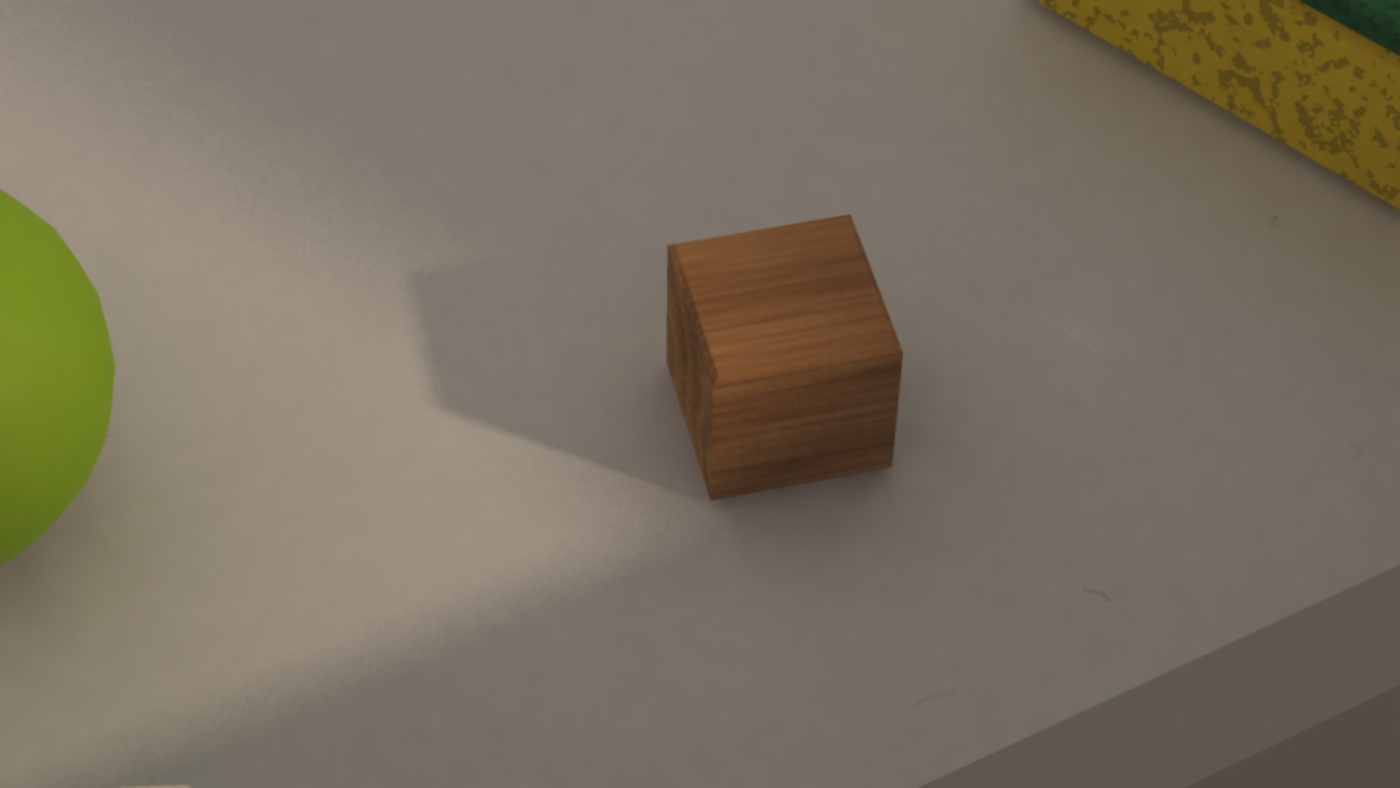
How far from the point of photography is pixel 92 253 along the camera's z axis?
497 millimetres

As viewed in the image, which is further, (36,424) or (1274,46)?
(1274,46)

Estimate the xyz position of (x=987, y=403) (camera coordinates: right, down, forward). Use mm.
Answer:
(43, 1, 480)

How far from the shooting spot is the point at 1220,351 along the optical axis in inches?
19.18

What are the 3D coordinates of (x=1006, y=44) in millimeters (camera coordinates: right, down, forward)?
(51, -58, 530)

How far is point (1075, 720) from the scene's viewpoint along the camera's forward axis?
1.155 feet

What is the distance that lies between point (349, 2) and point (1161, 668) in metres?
0.183

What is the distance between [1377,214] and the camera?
0.506m

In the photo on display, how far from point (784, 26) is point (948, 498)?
103mm

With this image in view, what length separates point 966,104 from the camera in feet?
1.709

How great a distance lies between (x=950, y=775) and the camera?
34.7 cm

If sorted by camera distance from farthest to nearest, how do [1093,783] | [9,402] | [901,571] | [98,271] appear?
[98,271] > [901,571] > [9,402] > [1093,783]

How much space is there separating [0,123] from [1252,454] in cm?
20.6

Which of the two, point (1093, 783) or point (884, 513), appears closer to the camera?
point (1093, 783)

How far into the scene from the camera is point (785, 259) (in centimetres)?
46.1

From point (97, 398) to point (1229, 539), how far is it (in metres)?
0.163

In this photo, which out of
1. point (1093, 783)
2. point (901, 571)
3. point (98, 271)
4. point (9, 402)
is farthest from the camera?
point (98, 271)

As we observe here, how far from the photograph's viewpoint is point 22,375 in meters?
0.423

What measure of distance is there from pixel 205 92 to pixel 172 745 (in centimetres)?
12.8

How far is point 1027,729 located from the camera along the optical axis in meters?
0.442

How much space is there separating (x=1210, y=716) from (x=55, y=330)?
0.551 feet

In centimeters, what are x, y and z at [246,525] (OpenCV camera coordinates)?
(-6.6, 1.9, 46.3)
